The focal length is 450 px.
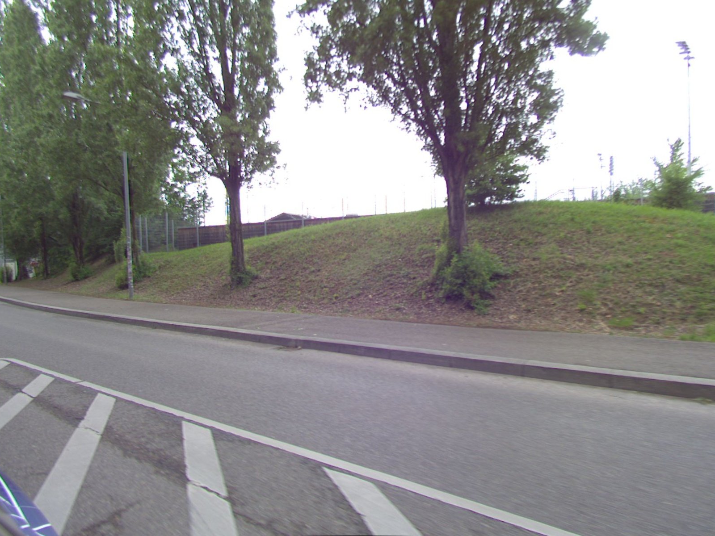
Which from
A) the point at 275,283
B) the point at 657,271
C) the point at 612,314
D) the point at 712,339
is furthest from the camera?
the point at 275,283

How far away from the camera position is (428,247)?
12.9 m

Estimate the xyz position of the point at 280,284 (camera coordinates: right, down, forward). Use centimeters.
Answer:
(-295, 62, 1706)

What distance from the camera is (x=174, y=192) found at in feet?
124

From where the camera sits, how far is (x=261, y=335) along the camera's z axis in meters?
9.28

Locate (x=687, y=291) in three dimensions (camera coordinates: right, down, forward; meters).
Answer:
(6.92, 0.49, 9.34)

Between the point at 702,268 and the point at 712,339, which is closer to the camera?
the point at 712,339

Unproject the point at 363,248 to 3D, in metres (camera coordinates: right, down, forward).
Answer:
(0.25, -0.72, 17.07)

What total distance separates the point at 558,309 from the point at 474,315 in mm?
1874

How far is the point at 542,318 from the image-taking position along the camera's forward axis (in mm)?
9948

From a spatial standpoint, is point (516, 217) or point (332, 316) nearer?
point (332, 316)

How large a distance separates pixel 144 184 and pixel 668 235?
22.9 m

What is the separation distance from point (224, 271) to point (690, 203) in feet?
59.9

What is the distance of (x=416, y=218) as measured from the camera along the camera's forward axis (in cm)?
1783

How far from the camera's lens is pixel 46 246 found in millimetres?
42097

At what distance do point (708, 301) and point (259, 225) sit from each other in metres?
24.1

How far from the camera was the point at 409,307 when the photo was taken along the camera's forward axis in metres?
12.2

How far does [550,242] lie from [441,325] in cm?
499

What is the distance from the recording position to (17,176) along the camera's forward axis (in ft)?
94.5

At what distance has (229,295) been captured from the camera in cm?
1729

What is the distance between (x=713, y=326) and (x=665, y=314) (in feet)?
2.92

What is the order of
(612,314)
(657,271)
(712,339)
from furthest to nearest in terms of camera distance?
1. (657,271)
2. (612,314)
3. (712,339)

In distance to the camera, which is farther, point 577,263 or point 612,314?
point 577,263
